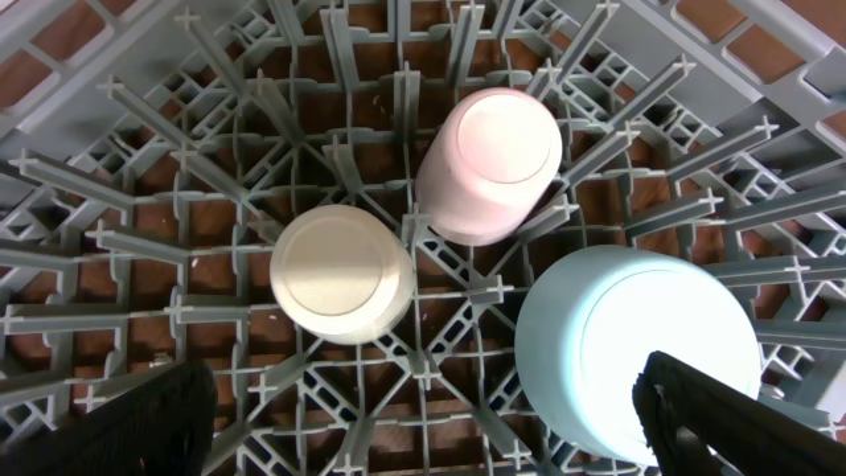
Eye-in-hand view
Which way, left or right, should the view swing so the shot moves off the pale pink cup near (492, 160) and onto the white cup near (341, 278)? left
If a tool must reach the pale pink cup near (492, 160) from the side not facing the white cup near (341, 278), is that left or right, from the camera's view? right
